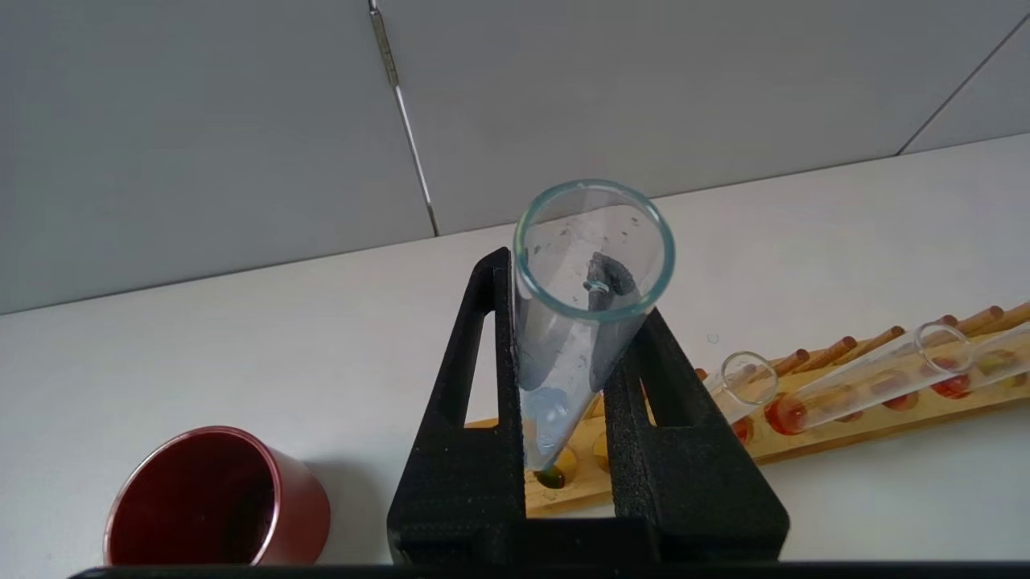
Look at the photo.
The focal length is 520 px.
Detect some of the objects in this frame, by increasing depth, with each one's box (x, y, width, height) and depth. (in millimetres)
wooden test tube rack: [467, 302, 563, 215]; 250 mm
red cup: [104, 426, 226, 139]; 302 mm

